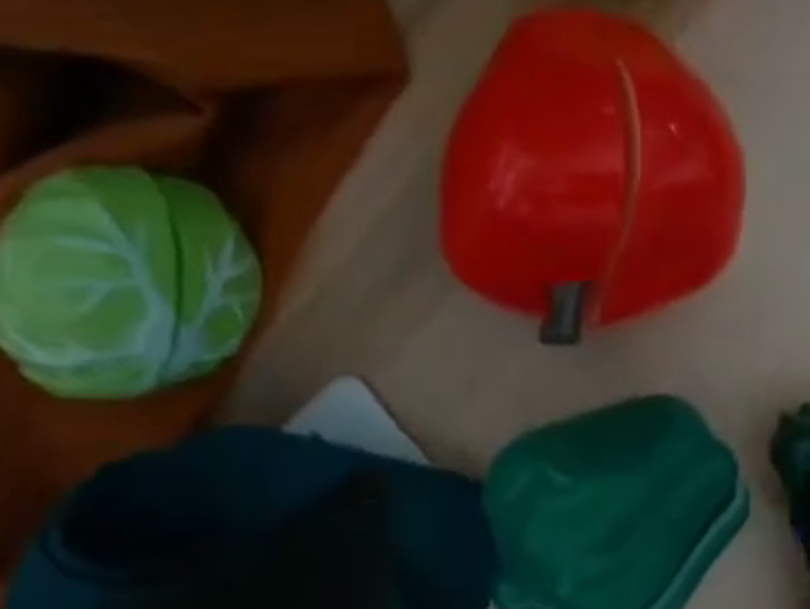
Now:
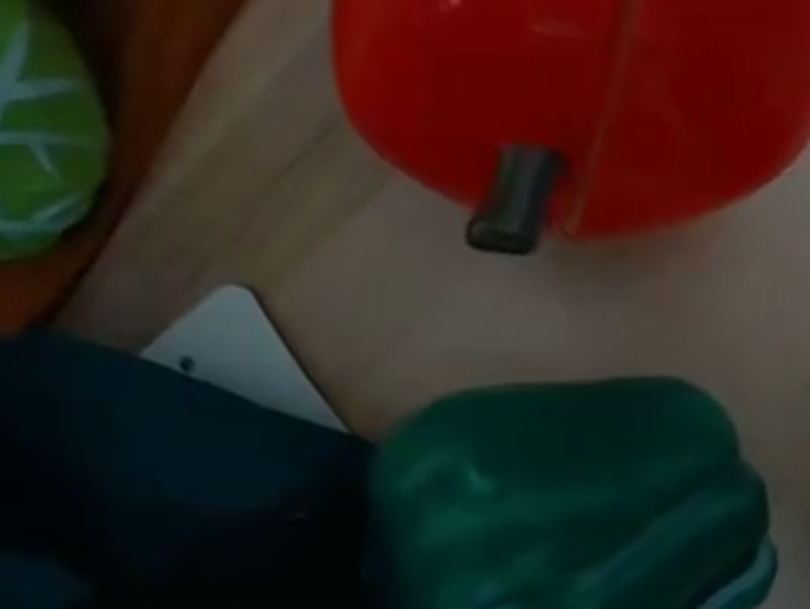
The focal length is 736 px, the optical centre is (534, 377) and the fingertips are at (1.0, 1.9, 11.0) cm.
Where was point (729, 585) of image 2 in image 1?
[720, 517]
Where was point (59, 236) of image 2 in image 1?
[226, 356]
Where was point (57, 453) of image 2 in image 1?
[238, 507]
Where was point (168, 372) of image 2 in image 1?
[314, 441]
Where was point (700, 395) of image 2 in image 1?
[682, 403]
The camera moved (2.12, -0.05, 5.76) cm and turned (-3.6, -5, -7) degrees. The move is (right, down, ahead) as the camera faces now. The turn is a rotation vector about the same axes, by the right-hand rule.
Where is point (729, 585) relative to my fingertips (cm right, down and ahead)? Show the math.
In image 1: (720, 517)
Lens distortion: small
Corrected for the turn = (720, 517) rotated by (3.6, 5, 7) degrees = (771, 498)
Shift in y = 498 - 585 = -87 px
Pixels from centre = 498 - 377 = 121 px
Depth = (focal length * move down - pixels from centre * move ahead) / shift = (736 * (-0.05) - 121 * 5.76) / (-87) = (-36.8 - 696.96) / (-87) = -733.76 / (-87) = 8.4 cm
Right of the camera = (x - centre x) * depth / focal length = (729 - 534) * 8.4 / 736 = 2.2 cm
Down from the camera = (y - centre y) * depth / focal length = (585 - 377) * 8.4 / 736 = 2.4 cm
From the fingertips = (right, down, depth) - fingertips = (2.2, 2.4, 8.4) - (1.0, 1.9, 11.0) = (1.2, 0.5, -2.6) cm
Is that point where the fingertips would close? maybe
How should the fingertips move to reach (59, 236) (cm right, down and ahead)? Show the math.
In image 1: (226, 356)
Lens distortion: small
Corrected for the turn = (226, 356) rotated by (3.6, 5, 7) degrees = (305, 278)
Shift in x = 305 - 59 = 246 px
Pixels from centre = 305 - 534 = -229 px
Depth = (focal length * move right - pixels from centre * move ahead) / shift = (736 * 2.12 - (-229) * 5.76) / 246 = (1560.32 - (-1319.04)) / 246 = 2879.36 / 246 = 11.7 cm
Right of the camera = (x - centre x) * depth / focal length = (59 - 534) * 11.7 / 736 = -7.6 cm
Down from the camera = (y - centre y) * depth / focal length = (236 - 377) * 11.7 / 736 = -2.2 cm
From the fingertips = (right, down, depth) - fingertips = (-7.6, -2.2, 11.7) - (1.0, 1.9, 11.0) = (-8.6, -4.1, 0.7) cm
Is that point where the fingertips would close? no
